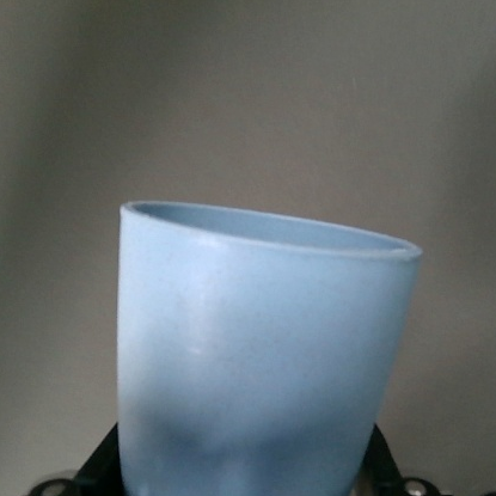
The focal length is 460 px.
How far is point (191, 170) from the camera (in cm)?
34.9
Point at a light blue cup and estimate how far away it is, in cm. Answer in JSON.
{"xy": [262, 320], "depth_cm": 9.1}
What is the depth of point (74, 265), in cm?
41.5
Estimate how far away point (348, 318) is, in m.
0.095
